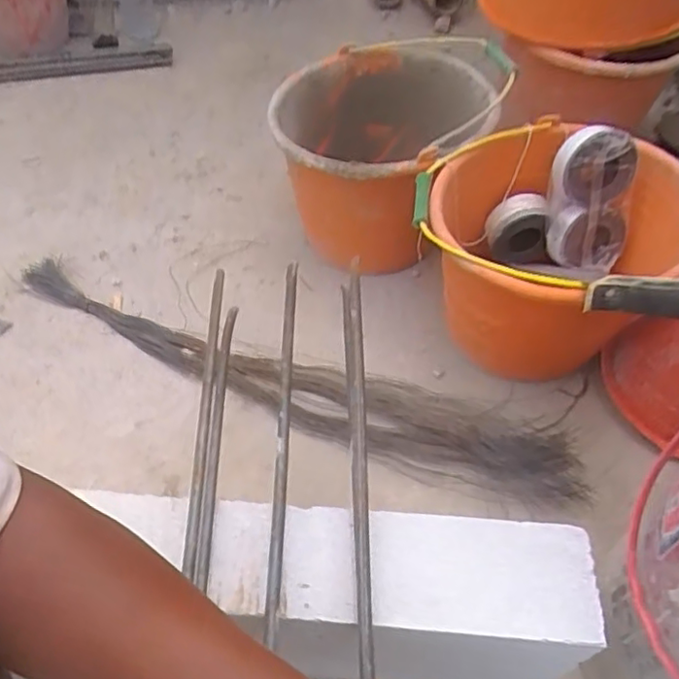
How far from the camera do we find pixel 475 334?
88.2 cm

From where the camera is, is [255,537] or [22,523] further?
[255,537]

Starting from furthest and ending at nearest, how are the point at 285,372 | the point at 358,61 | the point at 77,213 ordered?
the point at 77,213, the point at 358,61, the point at 285,372

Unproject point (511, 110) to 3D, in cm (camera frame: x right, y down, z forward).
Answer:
(25.3, -33.6, 104.9)

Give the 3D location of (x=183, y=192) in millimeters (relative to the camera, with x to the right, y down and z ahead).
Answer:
(-312, -276, 1248)

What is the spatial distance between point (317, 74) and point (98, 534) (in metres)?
0.944

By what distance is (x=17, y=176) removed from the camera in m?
1.326

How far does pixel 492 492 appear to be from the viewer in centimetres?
78.0

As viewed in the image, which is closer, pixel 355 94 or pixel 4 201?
pixel 355 94

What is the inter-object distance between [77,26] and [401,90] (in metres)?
1.200

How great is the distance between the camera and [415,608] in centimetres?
48.0

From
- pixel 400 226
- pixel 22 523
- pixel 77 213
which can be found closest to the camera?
pixel 22 523

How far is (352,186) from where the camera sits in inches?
35.92

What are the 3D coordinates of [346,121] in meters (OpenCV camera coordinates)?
(0.003, -0.363, 1.156)

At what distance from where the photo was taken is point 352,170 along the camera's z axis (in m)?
0.882

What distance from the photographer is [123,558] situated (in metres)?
0.294

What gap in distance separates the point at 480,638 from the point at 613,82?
2.861 feet

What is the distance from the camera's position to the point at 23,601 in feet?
0.833

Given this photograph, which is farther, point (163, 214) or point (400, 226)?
point (163, 214)

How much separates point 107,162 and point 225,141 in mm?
279

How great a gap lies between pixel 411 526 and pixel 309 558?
0.304 ft

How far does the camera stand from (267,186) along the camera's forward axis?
4.371 feet

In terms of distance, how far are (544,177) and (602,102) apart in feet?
0.772
